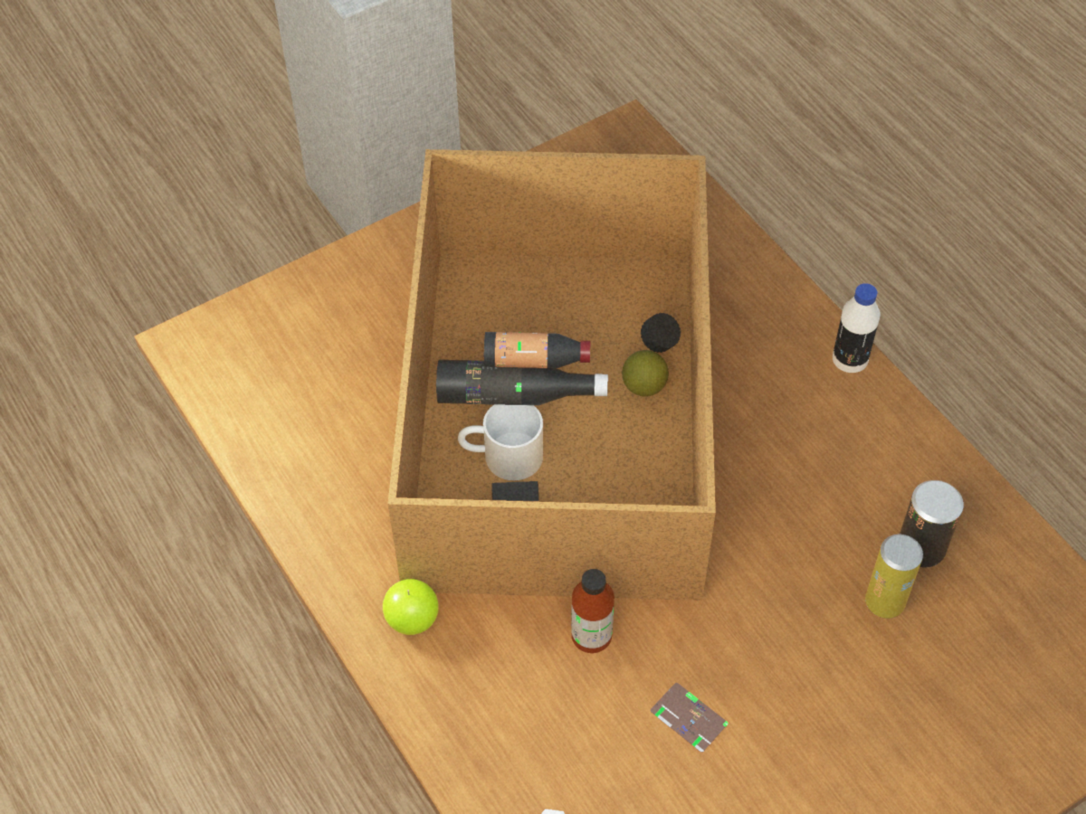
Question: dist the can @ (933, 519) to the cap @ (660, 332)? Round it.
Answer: 47 cm.

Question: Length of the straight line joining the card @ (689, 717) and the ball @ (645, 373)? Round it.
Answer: 50 cm.

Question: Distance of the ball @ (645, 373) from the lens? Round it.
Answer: 232 cm.

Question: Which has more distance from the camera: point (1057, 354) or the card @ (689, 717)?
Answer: Point (1057, 354).

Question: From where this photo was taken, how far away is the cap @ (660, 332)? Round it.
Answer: 233 cm.

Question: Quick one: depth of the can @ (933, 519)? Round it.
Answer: 211 cm.

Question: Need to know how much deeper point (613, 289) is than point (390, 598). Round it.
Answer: 37 cm.

